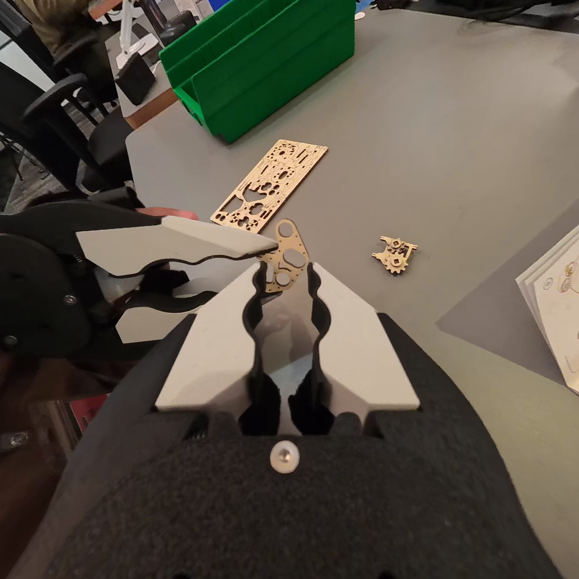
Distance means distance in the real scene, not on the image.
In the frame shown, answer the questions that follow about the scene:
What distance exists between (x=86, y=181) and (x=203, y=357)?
125.2 centimetres

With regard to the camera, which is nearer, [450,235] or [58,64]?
[450,235]

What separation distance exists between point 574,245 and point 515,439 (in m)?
0.118

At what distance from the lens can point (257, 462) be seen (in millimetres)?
49

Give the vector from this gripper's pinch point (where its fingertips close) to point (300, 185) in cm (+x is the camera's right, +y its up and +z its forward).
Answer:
(1.5, 12.0, 16.3)

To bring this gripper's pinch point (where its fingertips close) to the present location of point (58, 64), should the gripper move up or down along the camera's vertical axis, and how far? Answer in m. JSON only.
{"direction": "up", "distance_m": 0.935}

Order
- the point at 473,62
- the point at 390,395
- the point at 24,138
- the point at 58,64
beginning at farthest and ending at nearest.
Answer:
the point at 58,64, the point at 24,138, the point at 473,62, the point at 390,395

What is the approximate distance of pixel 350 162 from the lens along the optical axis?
0.303 m

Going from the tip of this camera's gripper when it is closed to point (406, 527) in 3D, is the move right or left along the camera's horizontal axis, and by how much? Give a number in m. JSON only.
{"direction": "right", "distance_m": 0.020}

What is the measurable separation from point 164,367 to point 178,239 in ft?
0.256

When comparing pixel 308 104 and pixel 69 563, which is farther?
pixel 308 104

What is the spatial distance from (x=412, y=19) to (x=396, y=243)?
0.462 metres

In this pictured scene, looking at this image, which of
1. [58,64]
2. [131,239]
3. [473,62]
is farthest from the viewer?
[58,64]

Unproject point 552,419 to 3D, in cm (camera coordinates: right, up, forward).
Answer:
(16.0, -7.9, 14.8)

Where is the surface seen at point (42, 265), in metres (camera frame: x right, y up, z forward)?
(-0.123, 0.012, 0.120)

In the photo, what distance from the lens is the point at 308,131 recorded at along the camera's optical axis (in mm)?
360

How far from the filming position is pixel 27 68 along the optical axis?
3053 millimetres

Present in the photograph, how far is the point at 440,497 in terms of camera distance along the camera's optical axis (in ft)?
0.145

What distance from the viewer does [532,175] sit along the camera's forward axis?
22.0 centimetres

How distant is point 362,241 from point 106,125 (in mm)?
1470

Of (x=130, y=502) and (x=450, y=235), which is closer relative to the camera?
(x=130, y=502)

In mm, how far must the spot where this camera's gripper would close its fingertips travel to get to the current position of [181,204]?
310

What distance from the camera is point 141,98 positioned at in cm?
59.7

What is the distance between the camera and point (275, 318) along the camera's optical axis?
24.0cm

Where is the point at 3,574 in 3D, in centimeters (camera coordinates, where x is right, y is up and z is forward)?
(-18.5, -18.5, 15.8)

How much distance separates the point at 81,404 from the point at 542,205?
0.469 meters

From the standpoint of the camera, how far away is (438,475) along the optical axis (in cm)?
4.7
